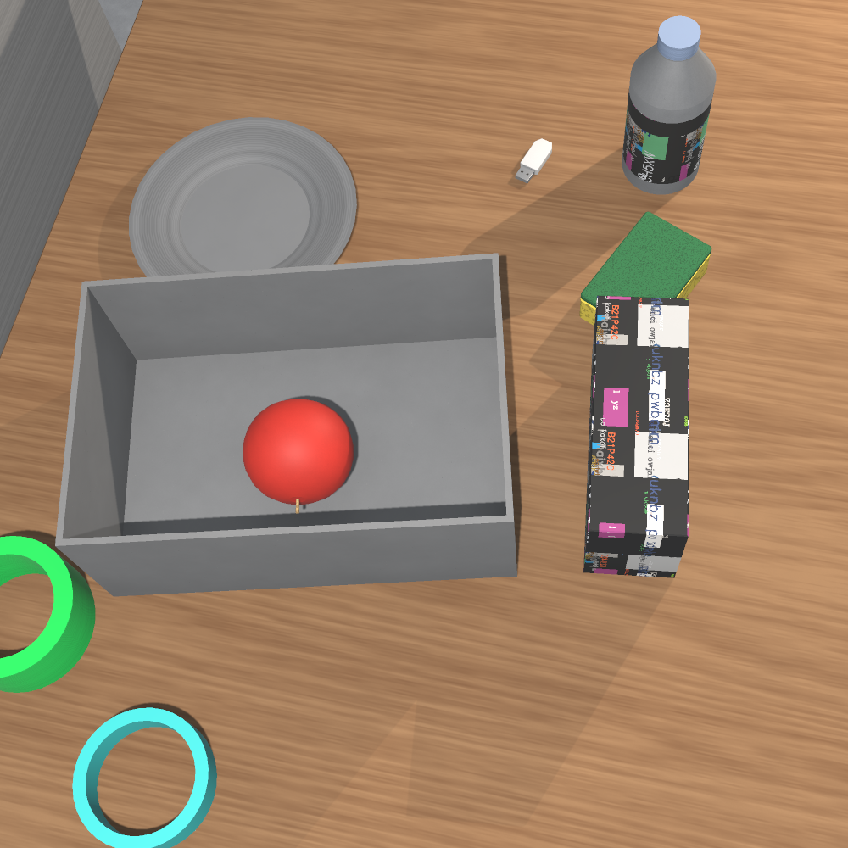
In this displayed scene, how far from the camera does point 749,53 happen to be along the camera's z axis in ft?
3.48

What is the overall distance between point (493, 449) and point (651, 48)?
1.053ft

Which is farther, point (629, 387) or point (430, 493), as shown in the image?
point (430, 493)

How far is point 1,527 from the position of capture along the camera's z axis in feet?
3.09

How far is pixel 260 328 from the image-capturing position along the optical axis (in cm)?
94.5

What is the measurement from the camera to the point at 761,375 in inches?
36.90

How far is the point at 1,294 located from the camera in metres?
1.36

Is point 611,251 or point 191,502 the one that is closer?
point 191,502

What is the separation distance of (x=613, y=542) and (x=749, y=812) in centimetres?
19.9

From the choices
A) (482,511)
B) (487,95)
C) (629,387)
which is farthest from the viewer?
(487,95)

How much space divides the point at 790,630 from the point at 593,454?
193mm

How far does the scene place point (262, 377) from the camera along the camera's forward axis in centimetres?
97.1

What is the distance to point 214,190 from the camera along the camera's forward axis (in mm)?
1047

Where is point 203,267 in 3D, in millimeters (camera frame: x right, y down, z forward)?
(-183, -130, 1015)

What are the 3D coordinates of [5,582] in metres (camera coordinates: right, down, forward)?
(-0.315, 0.119, 0.922)

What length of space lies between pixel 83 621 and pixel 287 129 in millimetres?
449

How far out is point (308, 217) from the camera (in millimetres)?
1027

